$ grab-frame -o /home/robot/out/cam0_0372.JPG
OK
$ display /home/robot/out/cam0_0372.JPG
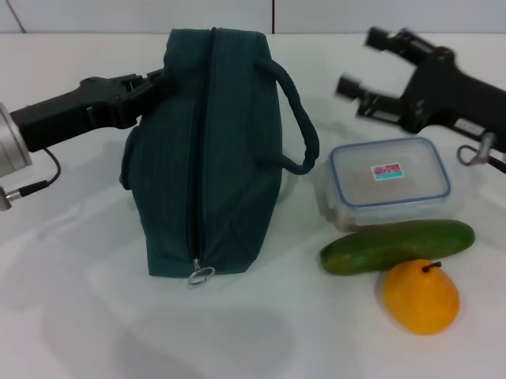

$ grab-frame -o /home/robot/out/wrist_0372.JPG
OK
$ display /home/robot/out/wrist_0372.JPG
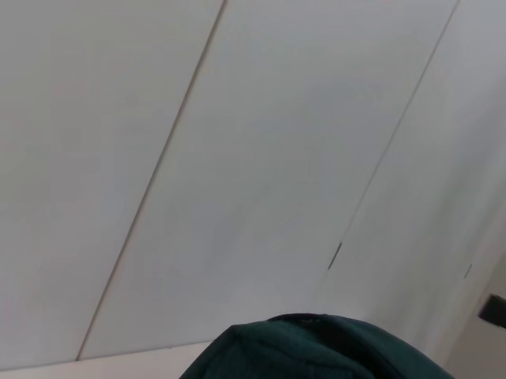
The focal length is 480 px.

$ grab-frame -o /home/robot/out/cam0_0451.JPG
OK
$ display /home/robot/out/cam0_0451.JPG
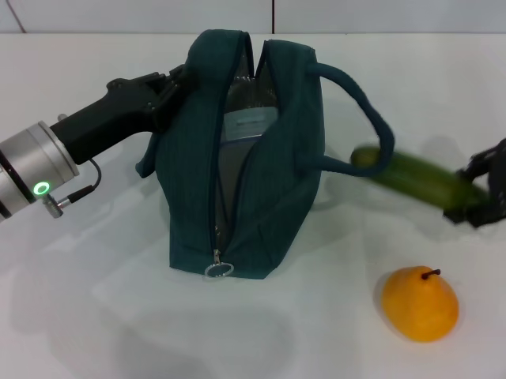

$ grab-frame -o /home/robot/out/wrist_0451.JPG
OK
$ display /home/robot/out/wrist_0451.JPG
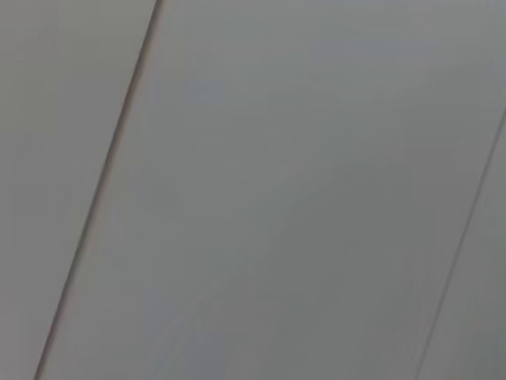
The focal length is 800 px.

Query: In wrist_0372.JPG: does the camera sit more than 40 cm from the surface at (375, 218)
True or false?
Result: True.
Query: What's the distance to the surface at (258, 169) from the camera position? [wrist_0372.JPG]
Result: 48.8 cm.
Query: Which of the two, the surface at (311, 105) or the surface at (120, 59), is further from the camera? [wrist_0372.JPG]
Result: The surface at (311, 105).
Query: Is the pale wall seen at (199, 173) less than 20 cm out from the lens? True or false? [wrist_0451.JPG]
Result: False.
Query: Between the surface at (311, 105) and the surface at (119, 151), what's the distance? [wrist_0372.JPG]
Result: 22.6 cm.
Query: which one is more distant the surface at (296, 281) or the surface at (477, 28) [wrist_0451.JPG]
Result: The surface at (477, 28).
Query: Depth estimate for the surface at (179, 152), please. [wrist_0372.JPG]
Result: 40.4 cm.
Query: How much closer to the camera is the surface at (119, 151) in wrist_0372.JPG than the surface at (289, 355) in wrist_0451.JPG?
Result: 16.2 cm.
